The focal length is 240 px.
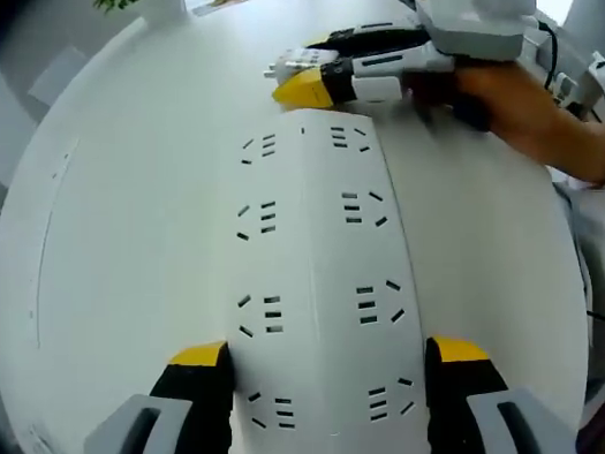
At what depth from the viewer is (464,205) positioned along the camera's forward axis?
5.45 inches

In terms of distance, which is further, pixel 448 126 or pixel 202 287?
pixel 448 126

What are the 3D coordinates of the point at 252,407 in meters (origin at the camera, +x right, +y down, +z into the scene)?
(-0.023, 0.077, 0.082)

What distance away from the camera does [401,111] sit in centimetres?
17.5

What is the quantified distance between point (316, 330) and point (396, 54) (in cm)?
16.1

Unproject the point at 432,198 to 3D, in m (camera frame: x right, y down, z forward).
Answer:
(0.085, -0.019, 0.143)

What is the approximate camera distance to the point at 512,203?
13.4cm

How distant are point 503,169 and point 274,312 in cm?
20.0

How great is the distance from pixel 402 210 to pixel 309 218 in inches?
2.66

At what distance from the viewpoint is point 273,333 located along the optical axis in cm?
9.2

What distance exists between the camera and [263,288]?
104 mm

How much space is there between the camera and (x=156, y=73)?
26.1 centimetres

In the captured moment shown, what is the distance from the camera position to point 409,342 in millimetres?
89

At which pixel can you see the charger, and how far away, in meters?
(295, 58), 0.160 meters

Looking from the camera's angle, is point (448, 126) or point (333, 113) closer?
point (333, 113)

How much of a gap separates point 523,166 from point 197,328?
28.5cm

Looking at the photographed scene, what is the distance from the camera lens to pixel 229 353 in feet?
0.32

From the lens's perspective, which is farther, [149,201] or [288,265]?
[149,201]
